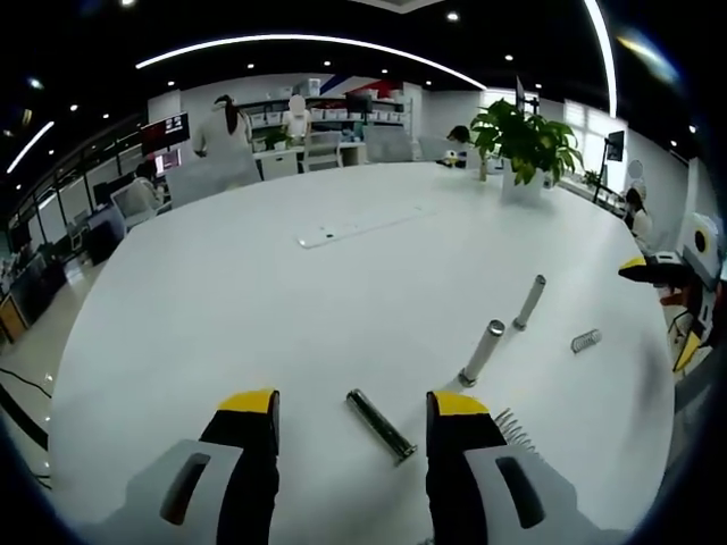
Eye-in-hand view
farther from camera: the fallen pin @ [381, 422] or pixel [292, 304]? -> pixel [292, 304]
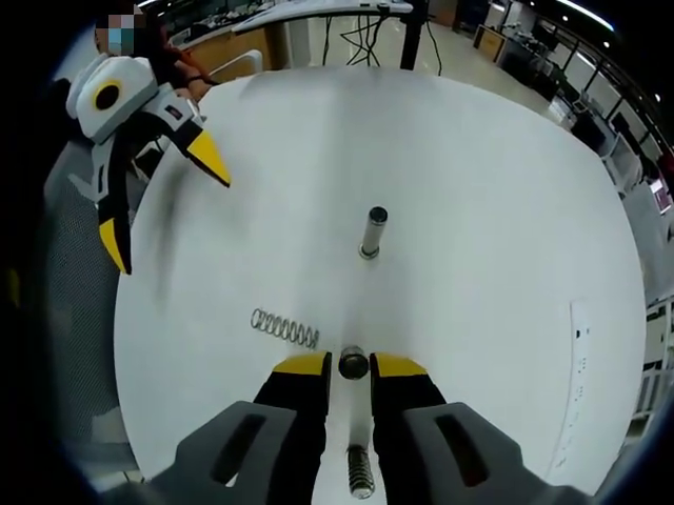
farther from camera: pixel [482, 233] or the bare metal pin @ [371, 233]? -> pixel [482, 233]
